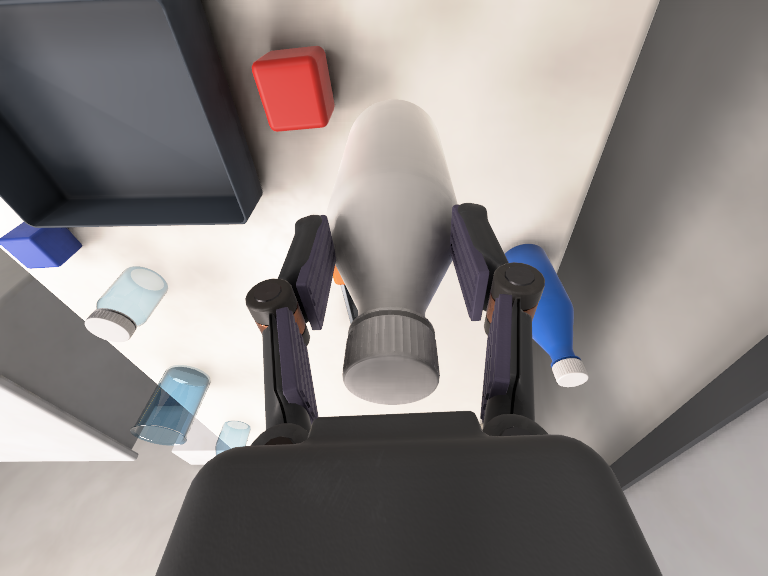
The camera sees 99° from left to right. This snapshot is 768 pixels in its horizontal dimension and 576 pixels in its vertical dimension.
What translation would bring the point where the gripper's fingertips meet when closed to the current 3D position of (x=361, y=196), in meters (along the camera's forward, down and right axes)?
(0.005, -0.024, -0.013)

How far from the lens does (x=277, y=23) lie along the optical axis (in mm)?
270

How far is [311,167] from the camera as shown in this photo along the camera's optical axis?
1.170 feet

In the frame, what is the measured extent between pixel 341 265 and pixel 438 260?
4.2cm

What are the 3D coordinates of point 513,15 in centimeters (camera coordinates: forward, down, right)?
(26.3, -22.0, 10.5)

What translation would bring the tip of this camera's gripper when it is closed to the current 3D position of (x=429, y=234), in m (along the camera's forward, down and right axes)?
(-0.001, -0.007, 0.016)

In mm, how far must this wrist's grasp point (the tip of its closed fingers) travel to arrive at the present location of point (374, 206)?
20

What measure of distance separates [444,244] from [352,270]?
0.04m

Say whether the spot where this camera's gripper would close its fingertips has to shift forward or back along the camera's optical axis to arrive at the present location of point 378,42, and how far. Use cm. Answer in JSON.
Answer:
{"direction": "forward", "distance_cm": 14.2}

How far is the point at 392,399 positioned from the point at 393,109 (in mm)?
177

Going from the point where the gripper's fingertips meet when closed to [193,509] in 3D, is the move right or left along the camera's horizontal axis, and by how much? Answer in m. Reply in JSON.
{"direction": "left", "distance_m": 0.032}

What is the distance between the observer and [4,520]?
2.38 metres

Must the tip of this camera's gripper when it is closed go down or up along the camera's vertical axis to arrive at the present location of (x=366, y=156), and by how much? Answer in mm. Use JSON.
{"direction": "up", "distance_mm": 49}

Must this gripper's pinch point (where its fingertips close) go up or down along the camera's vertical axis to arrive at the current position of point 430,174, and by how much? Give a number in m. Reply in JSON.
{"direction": "up", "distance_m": 0.036}

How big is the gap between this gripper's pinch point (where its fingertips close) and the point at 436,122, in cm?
24.2

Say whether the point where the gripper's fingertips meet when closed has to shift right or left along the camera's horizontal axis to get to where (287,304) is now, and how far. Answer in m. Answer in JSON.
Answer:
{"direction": "left", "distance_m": 0.033}

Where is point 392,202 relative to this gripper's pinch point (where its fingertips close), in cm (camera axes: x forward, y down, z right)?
(0.0, -2.0, 0.0)

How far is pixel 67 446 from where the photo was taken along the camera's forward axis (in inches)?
47.38

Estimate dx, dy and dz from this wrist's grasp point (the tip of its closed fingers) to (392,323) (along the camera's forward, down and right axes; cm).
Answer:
(-3.1, 2.7, 0.0)

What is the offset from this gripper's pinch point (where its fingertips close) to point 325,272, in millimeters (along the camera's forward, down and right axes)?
(-5, 9, -27)
